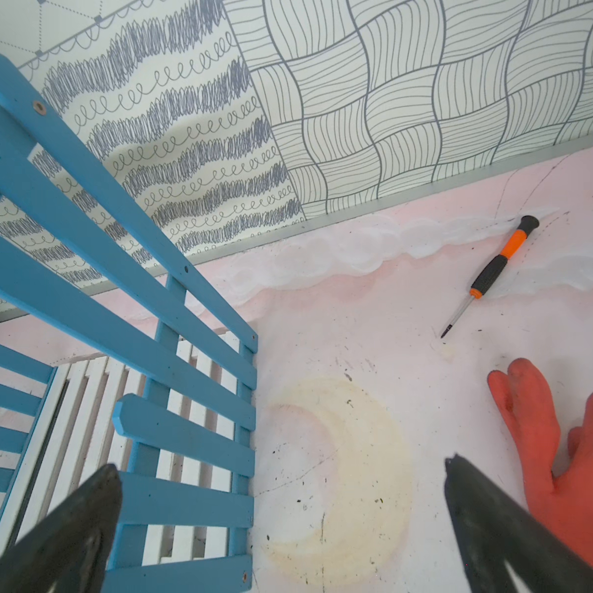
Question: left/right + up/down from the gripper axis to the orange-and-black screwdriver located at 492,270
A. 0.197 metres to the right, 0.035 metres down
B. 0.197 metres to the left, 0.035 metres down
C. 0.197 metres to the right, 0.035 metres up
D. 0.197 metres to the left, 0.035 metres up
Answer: A

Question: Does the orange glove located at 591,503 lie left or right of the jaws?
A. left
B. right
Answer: B

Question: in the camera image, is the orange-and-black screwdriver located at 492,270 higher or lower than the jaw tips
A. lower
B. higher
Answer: B

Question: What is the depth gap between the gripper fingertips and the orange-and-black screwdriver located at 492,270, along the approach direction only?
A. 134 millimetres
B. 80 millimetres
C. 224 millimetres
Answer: C

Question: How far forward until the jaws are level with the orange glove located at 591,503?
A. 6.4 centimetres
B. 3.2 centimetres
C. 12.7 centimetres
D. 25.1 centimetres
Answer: A

